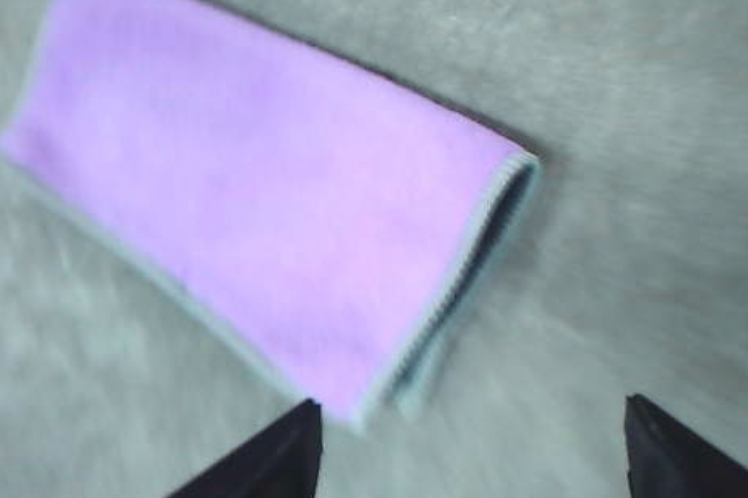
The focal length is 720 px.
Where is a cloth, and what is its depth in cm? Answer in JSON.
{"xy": [319, 210], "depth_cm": 27.9}
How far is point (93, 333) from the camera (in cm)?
31.9
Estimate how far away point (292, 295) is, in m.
0.274
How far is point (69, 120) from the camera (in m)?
0.336
